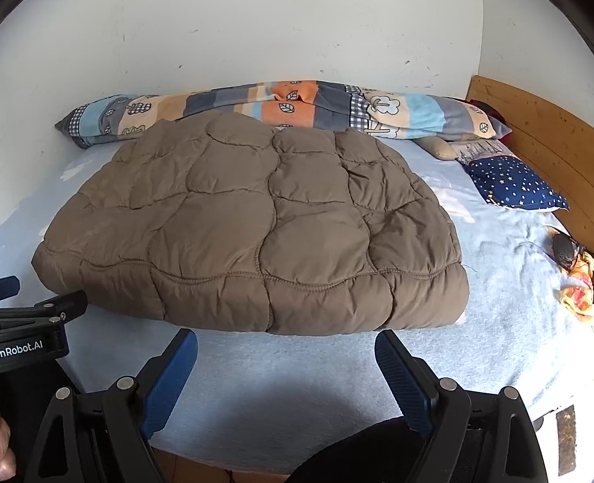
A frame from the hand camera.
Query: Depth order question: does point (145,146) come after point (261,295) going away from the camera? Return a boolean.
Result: true
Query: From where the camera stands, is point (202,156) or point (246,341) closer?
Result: point (246,341)
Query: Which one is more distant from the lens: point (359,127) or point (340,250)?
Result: point (359,127)
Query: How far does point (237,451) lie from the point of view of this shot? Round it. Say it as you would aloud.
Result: fifteen centimetres
